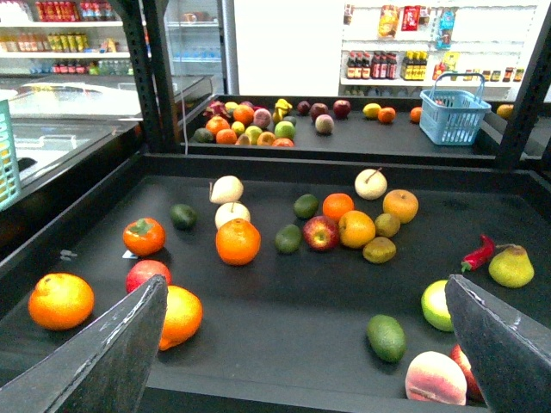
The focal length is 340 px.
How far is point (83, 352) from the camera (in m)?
0.07
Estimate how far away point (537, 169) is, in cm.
102.3
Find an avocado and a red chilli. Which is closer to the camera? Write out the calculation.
Avocado: pixel (386, 336), depth ≈ 52.0 cm
Red chilli: pixel (478, 253), depth ≈ 72.0 cm
Depths: 52.0 < 72.0
Answer: avocado
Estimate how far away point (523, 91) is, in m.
0.91
